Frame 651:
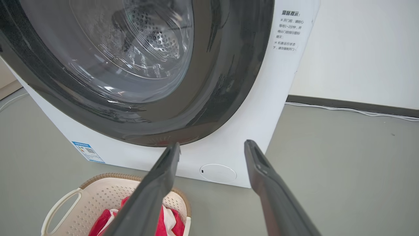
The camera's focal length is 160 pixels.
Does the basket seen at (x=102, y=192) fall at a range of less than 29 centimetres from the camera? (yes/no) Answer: No
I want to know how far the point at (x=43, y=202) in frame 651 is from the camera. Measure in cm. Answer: 49.0 centimetres
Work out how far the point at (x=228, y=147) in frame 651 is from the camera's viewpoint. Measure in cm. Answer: 36.8 centimetres
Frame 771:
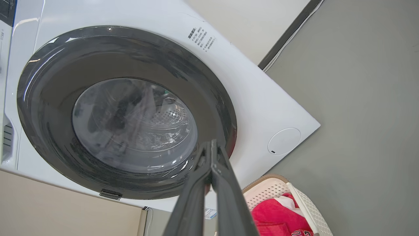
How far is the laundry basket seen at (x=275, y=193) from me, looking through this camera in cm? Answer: 44.7 centimetres
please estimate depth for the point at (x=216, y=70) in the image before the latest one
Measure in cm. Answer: 20.6 centimetres
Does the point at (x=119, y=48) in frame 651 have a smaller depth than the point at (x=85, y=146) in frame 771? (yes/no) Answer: Yes
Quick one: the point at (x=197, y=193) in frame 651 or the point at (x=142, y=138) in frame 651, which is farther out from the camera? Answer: The point at (x=197, y=193) in frame 651
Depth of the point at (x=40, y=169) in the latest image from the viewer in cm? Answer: 42.1 centimetres
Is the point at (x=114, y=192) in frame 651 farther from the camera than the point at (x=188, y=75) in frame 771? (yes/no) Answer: Yes
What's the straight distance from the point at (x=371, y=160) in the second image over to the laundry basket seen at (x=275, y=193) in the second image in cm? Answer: 24.8 centimetres
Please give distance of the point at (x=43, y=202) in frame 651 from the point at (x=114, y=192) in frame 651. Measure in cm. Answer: 29.0 centimetres
